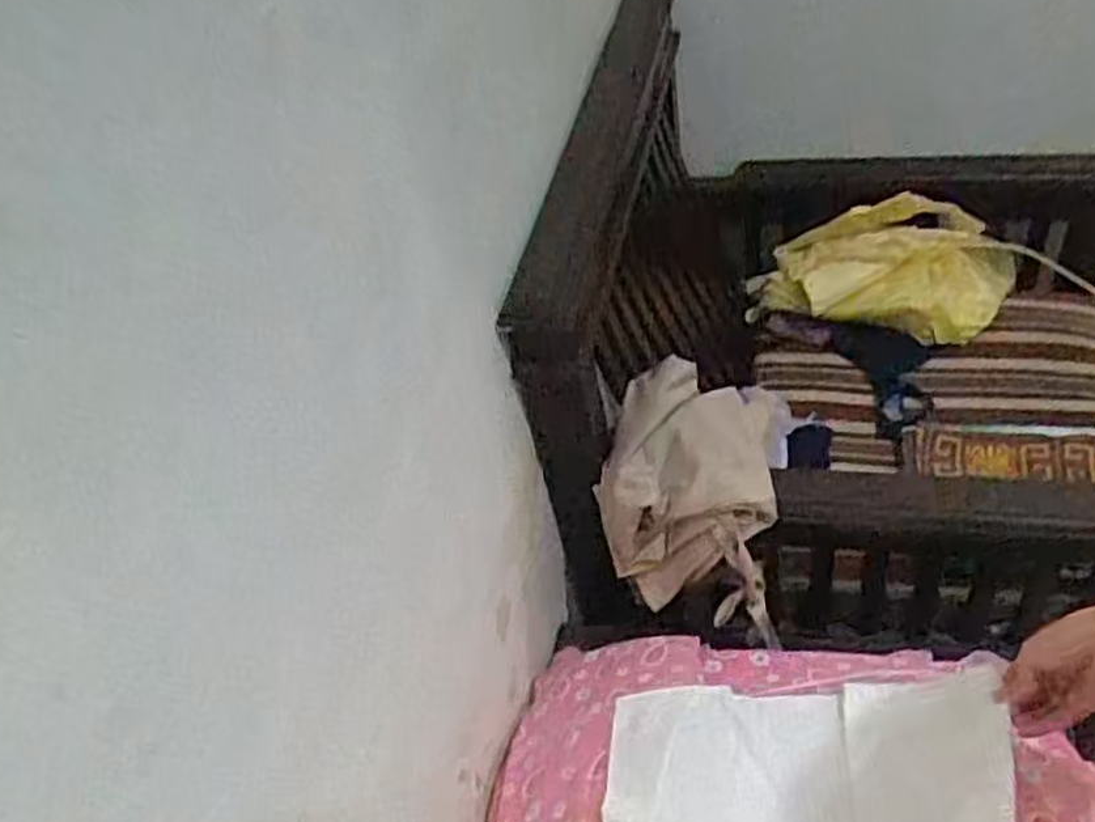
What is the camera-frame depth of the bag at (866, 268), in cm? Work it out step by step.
Edge pixels: (780, 245), (1013, 290)
Physical size across the line of sight ≈ 31.8 cm
Size in pixels = √((1013 - 780)² + (290 - 245)²) = 237 px
Focal length ≈ 940 px
Distance from the camera = focal length × physical size / size in pixels = 940 × 31.8 / 237 = 126.1 cm
